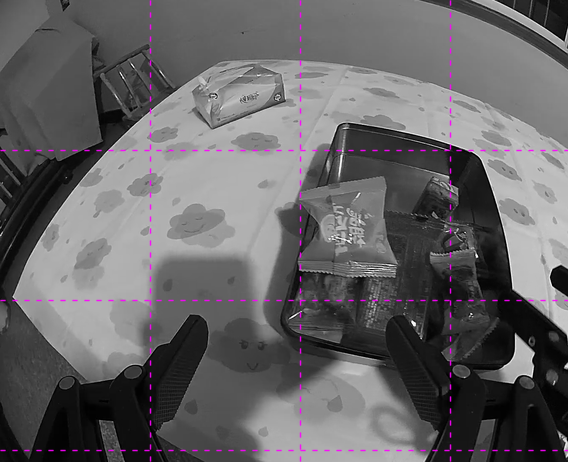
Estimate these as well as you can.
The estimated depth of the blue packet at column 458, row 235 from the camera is 187 millimetres.
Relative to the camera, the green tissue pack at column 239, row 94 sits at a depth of 364 millimetres.
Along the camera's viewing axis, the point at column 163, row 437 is 148 millimetres out.
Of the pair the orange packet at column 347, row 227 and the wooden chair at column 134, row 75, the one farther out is the wooden chair.
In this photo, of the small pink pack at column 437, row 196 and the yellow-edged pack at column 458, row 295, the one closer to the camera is the yellow-edged pack.
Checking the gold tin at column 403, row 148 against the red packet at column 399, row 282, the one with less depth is the red packet.
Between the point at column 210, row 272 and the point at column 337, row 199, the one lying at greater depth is the point at column 210, row 272.
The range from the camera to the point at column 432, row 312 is 151 millimetres.
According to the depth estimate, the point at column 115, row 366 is 185 millimetres from the camera.
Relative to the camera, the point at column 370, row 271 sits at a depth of 166 millimetres.
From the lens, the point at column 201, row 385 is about 176 millimetres away.
